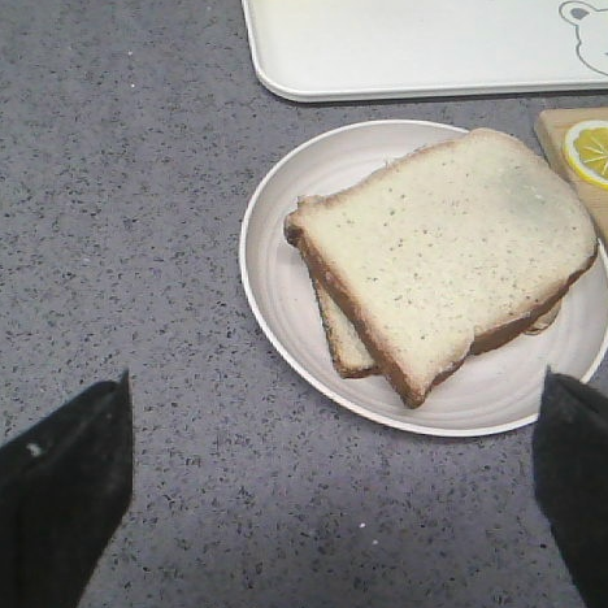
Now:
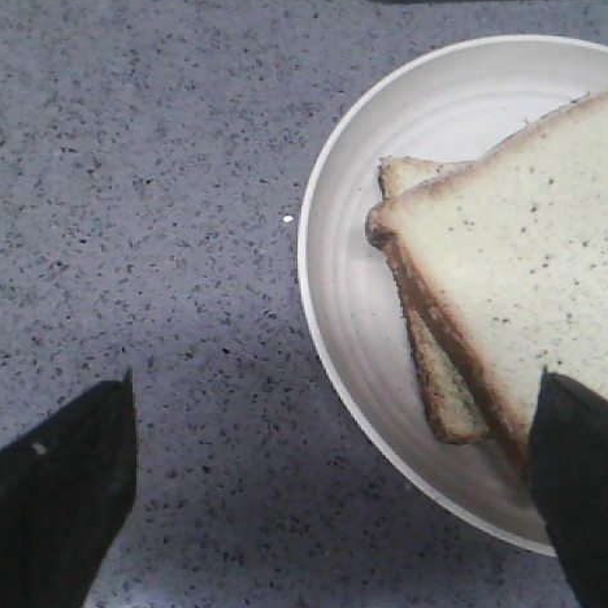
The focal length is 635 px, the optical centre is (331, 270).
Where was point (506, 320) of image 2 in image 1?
[375, 278]
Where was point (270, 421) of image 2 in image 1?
[221, 372]
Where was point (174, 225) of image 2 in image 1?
[153, 248]
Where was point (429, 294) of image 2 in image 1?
[324, 264]
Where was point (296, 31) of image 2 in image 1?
[241, 125]
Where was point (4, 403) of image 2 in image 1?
[28, 366]
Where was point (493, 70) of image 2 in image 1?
[374, 143]
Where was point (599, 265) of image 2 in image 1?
[434, 244]
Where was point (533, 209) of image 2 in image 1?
[391, 213]
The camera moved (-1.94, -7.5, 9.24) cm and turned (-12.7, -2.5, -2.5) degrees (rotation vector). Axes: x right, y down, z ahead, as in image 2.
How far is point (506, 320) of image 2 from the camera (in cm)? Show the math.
In image 1: (375, 278)
Lens distortion: small
With the camera's turn undone = (375, 278) rotated by (12.7, 2.5, 2.5) degrees = (407, 138)
Shift in y = 138 - 320 = -182 px
Pixels from centre = 138 - 270 = -132 px
Depth = (focal length × move down - pixels from centre × move ahead) / shift = (635 × (-7.5) - (-132) × 9.24) / (-182) = (-4762.5 - (-1219.68)) / (-182) = -3542.82 / (-182) = 19.5 cm
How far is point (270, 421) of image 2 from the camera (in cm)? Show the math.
In image 1: (221, 372)
Lens distortion: small
With the camera's turn undone = (221, 372) rotated by (12.7, 2.5, 2.5) degrees = (249, 226)
Shift in y = 226 - 421 = -195 px
Pixels from centre = 226 - 270 = -44 px
Depth = (focal length × move down - pixels from centre × move ahead) / shift = (635 × (-7.5) - (-44) × 9.24) / (-195) = (-4762.5 - (-406.56)) / (-195) = -4355.94 / (-195) = 22.3 cm
